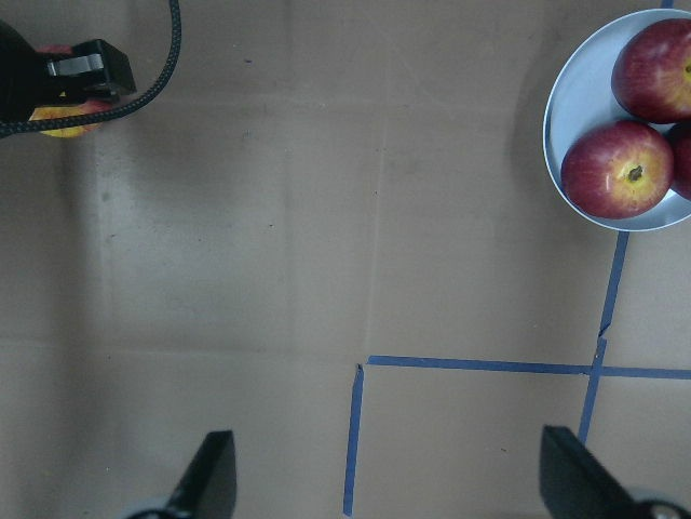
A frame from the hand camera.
Q: What's the sideways correction so the jaws line up with the plate at pixel x=581, y=103?
[a] 19 cm right
[b] 19 cm left
A: a
Q: Depth to the dark apple at pixel x=618, y=170, please.
[a] 38 cm
[b] 26 cm
[c] 13 cm
[d] 18 cm
A: a
Q: Left or right of the claw is the dark apple at pixel x=618, y=170?
[a] left
[b] right
A: b
